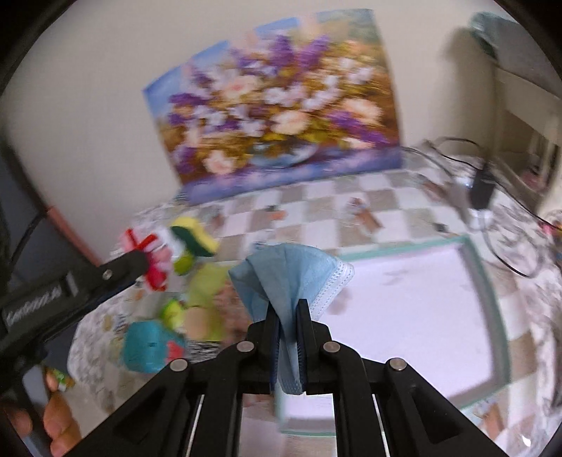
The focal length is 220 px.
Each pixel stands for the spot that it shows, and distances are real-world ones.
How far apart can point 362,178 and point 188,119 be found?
1.470 feet

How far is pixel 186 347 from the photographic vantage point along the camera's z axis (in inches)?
12.04

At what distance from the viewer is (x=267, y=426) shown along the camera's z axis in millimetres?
205

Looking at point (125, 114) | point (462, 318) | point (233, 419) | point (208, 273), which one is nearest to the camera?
point (233, 419)

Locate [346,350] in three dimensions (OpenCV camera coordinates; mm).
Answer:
(24, 39, 74)

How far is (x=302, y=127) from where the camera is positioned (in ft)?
1.369

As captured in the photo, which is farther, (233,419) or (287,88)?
(287,88)

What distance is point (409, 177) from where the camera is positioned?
39.7cm

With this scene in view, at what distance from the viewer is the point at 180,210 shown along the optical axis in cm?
60.2

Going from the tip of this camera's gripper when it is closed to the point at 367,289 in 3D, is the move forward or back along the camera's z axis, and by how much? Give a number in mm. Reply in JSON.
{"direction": "forward", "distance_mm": 154}

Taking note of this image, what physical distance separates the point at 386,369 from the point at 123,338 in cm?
51.7

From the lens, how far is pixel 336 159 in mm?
449

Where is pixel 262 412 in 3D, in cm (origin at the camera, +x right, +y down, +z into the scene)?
(-2.9, 21.4, 21.9)

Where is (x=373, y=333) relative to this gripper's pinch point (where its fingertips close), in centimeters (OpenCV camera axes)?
(11.3, 7.2, 11.5)

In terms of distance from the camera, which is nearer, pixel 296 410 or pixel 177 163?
pixel 296 410

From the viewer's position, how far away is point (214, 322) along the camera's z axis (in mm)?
281

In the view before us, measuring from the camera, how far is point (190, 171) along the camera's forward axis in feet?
1.730

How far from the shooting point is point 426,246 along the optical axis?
0.889 feet

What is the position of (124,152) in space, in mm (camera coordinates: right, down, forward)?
(-570, -337, 553)

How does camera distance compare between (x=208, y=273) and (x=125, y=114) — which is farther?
(x=125, y=114)

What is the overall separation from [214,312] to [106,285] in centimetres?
20.1

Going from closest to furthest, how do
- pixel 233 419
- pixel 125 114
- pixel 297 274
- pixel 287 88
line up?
pixel 233 419, pixel 297 274, pixel 287 88, pixel 125 114

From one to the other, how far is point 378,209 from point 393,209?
0.095ft

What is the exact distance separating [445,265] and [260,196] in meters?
0.419

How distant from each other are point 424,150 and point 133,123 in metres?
0.852

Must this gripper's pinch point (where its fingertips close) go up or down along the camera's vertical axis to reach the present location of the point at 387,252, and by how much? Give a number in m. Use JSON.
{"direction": "up", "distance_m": 0.029}

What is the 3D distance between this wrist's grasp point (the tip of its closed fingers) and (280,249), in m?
0.035
